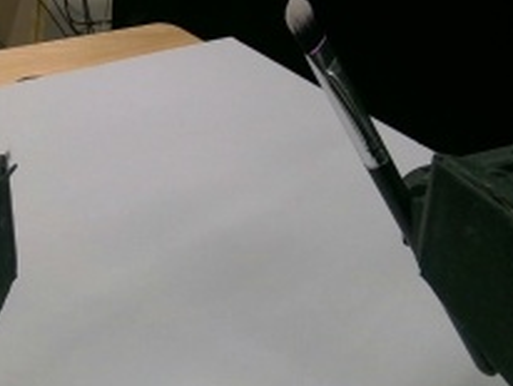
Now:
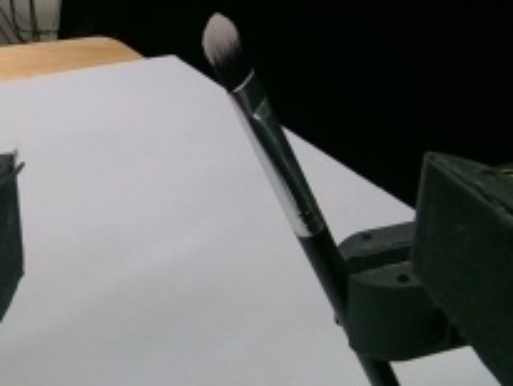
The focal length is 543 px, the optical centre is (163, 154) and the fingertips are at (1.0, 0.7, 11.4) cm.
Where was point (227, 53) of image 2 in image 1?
[304, 23]
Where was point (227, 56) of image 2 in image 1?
[305, 25]
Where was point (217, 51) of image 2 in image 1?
[297, 22]
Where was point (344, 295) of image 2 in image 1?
[410, 217]
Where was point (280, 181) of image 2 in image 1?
[352, 126]
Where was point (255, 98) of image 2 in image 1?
[327, 58]
